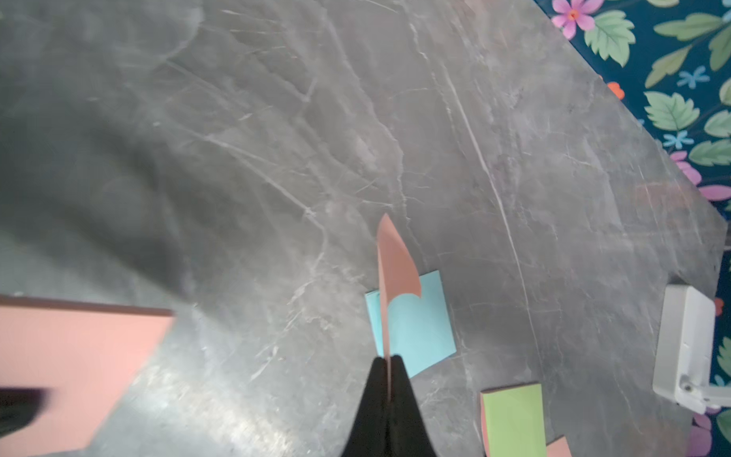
depth at the point at (592, 433): 30.0 cm
which farther the point at (585, 109) or the point at (346, 358): the point at (585, 109)
Euclidean distance the point at (230, 330) to the point at (651, 237): 53.8 cm
